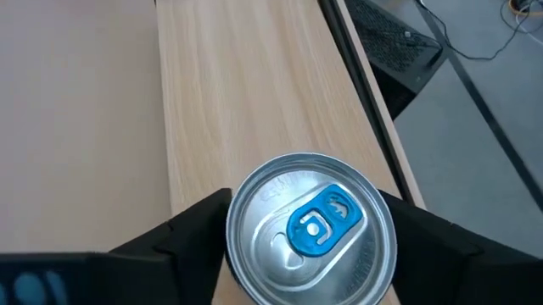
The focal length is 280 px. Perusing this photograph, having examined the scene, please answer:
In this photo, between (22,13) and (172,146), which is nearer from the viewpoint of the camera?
(172,146)

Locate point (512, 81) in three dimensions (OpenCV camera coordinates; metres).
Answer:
(1.391, -0.424, 1.607)

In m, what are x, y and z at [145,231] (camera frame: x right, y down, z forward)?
(-0.118, 0.071, 0.248)

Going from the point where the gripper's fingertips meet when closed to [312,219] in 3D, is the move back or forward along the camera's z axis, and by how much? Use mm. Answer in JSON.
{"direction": "back", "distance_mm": 22}

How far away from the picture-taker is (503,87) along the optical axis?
1.571m

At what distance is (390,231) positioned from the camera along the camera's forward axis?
86 mm

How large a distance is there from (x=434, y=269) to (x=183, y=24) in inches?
13.44

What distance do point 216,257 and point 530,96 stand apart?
2124 mm

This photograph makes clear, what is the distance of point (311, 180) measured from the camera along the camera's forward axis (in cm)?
9.3

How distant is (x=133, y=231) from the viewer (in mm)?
247

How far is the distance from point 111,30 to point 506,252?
0.445m

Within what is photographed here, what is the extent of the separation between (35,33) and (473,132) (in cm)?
166.4

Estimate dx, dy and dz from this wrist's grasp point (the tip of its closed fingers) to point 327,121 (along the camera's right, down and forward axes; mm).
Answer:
(43, -51, 175)

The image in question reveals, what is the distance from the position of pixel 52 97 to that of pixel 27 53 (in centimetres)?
7.8

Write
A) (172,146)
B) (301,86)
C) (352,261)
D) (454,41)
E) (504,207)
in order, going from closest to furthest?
(352,261), (172,146), (301,86), (504,207), (454,41)

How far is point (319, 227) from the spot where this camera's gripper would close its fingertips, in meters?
0.023

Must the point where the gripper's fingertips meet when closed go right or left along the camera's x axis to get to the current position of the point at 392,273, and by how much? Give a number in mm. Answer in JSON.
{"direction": "right", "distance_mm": 24}

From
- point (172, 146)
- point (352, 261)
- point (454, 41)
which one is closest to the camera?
point (352, 261)

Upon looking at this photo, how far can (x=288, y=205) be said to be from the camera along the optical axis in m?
0.090

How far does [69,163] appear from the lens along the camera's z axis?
26.9 cm

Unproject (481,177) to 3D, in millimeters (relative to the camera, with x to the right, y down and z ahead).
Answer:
(948, 111, 1260)

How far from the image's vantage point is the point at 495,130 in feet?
4.614

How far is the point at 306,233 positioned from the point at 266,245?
0.042ft

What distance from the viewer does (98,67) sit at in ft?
1.088

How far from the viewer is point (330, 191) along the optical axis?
90mm

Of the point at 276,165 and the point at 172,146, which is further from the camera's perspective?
the point at 172,146

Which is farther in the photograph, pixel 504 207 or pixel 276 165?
pixel 504 207
